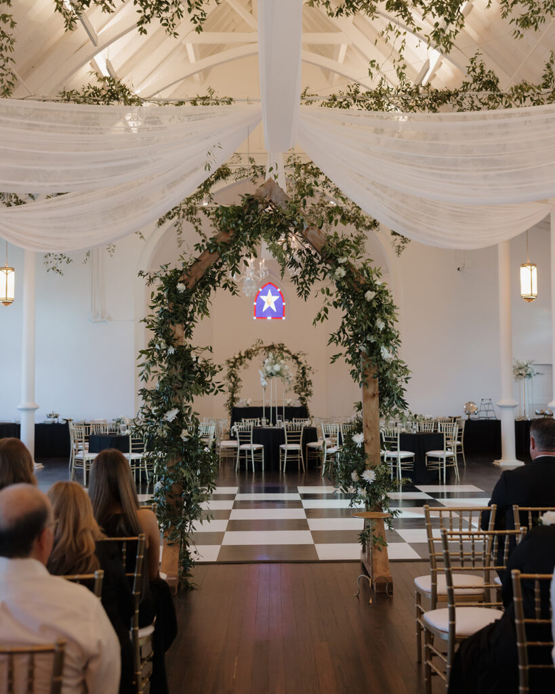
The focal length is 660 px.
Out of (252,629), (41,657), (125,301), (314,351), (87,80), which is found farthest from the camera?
(314,351)

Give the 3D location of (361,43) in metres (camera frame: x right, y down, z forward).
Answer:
(1.56, -5.61, 12.23)

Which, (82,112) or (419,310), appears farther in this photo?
(419,310)

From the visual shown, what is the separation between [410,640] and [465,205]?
2.77 meters

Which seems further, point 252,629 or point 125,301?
point 125,301

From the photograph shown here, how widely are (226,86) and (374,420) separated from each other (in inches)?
492

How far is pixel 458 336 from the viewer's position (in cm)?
1540

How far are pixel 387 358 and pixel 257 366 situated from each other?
1268 centimetres

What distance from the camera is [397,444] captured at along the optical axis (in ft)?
35.5

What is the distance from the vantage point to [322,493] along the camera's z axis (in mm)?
9609

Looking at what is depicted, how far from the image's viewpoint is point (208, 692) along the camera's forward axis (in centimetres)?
337

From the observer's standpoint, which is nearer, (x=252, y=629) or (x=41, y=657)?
(x=41, y=657)

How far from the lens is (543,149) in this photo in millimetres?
3545

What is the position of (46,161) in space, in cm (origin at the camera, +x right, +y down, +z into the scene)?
(-126, -101, 361)

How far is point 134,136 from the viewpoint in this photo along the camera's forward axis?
3.76 meters

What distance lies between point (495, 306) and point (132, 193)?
508 inches

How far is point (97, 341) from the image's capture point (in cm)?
1509

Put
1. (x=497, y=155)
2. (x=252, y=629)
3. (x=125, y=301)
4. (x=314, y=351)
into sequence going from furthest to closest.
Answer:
(x=314, y=351)
(x=125, y=301)
(x=252, y=629)
(x=497, y=155)

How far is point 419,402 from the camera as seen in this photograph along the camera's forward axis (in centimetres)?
1528

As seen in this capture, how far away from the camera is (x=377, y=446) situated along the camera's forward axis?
214 inches

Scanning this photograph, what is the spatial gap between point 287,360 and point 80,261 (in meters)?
5.73

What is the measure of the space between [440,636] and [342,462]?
2434 mm

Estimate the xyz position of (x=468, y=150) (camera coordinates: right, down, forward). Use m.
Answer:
(1.06, -1.09, 3.65)
